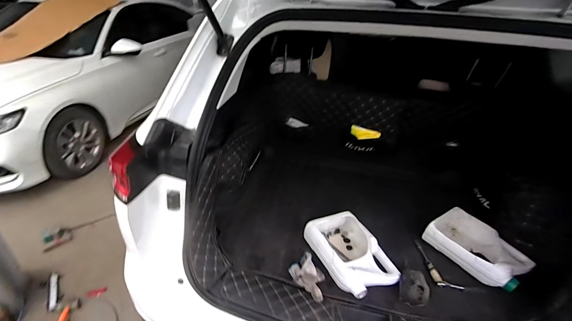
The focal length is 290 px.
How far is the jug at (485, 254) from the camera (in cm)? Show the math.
Edges: (433, 220), (519, 282)
Real span ≈ 39.4 cm
Span in pixels = √((519 - 433)² + (282 - 220)²) = 106 px
Distance from the camera = focal length · real span / span in pixels = 290 · 39.4 / 106 = 107.8 cm
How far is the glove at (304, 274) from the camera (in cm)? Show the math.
Edges: (298, 262), (322, 301)
Real span ≈ 15.1 cm
Span in pixels = √((322 - 298)² + (301 - 262)²) = 46 px
Distance from the camera = focal length · real span / span in pixels = 290 · 15.1 / 46 = 95.2 cm
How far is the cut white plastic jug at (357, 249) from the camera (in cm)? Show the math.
Edges: (310, 220), (365, 296)
Real span ≈ 33.2 cm
Span in pixels = √((365 - 310)² + (296 - 220)²) = 94 px
Distance from the camera = focal length · real span / span in pixels = 290 · 33.2 / 94 = 102.4 cm
